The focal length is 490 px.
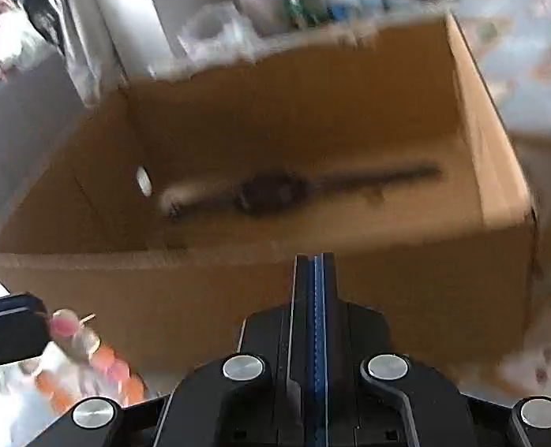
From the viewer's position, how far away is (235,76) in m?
0.381

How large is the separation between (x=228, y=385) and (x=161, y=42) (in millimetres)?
1927

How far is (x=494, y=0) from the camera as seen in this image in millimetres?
569

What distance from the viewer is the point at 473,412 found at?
7.7 cm

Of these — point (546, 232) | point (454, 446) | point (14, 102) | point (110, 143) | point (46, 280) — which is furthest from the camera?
point (14, 102)

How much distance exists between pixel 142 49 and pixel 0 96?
67.8cm

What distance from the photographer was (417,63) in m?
0.349

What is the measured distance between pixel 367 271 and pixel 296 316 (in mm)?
97

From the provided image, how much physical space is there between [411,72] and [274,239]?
0.551 feet

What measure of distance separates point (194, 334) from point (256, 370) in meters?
0.178

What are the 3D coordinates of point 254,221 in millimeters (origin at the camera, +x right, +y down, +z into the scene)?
(-17, -2, 390)

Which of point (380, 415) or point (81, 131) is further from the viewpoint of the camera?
point (81, 131)

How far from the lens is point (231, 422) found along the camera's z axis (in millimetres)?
75

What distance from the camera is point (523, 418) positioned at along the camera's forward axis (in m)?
0.066

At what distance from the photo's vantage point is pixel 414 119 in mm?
382

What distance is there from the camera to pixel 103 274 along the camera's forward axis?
228 mm

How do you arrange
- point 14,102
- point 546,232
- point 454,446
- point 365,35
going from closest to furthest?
point 454,446 < point 546,232 < point 365,35 < point 14,102

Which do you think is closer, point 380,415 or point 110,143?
point 380,415

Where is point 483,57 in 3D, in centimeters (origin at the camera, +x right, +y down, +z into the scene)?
(22.9, -18.0, 47.7)

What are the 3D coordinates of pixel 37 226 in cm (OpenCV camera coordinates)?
(-17.0, 0.7, 31.8)

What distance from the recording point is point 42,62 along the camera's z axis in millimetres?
1425

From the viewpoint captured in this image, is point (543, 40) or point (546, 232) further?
point (543, 40)

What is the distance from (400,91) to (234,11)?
5.504 feet
